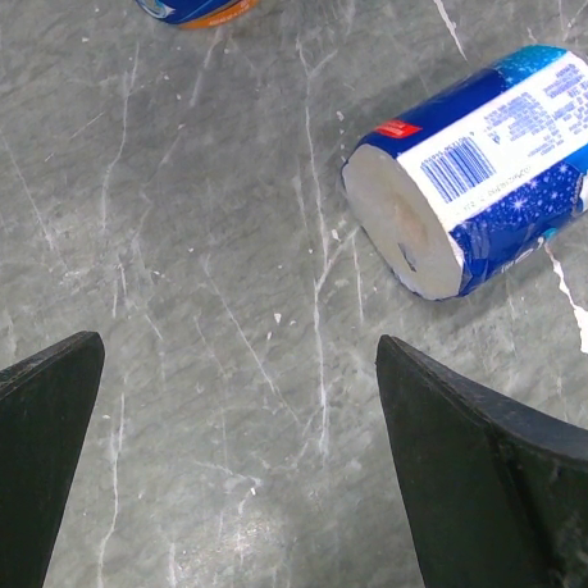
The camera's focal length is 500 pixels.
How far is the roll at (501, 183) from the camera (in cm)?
25.8
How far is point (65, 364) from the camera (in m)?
0.125
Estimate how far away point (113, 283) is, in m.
0.326
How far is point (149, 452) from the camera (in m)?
0.318
